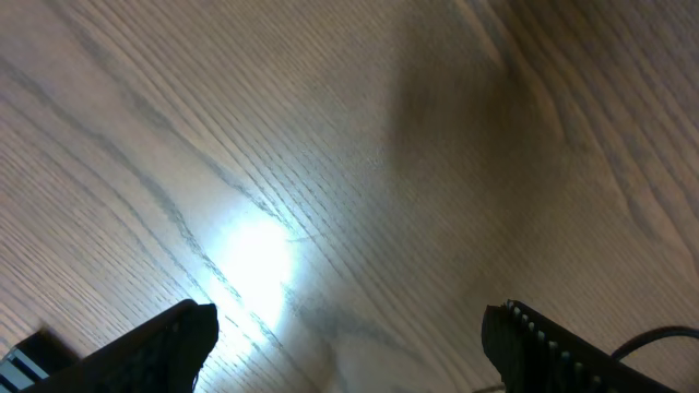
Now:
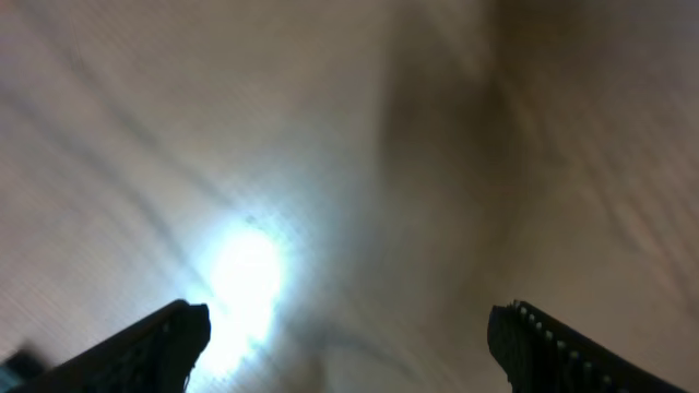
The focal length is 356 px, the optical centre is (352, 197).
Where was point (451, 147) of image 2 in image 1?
[467, 134]
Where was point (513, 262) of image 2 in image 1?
[528, 251]
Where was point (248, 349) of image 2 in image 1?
[260, 335]
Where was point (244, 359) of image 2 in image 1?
[255, 345]
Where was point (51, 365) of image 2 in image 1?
[67, 347]
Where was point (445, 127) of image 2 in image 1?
[461, 113]
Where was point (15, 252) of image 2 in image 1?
[31, 235]
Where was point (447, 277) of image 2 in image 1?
[460, 266]
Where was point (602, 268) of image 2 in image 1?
[619, 258]
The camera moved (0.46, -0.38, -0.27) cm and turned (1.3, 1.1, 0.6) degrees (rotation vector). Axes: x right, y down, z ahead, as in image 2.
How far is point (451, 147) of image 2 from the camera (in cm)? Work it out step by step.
Same point in image 1: (467, 134)
Lens distortion: small
Corrected for the turn = (467, 134) rotated by (-1.3, -1.1, -0.6) degrees = (458, 141)
Disparity in x = 458 - 451 = 7 px, too small to triangulate
Estimated depth ≈ 25.0 cm
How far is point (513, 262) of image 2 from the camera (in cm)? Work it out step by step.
Same point in image 1: (528, 251)
Lens distortion: small
Corrected for the turn = (528, 251) rotated by (-1.3, -1.1, -0.6) degrees = (521, 257)
Disparity in x = 521 - 513 = 8 px, too small to triangulate
Estimated depth ≈ 26.1 cm
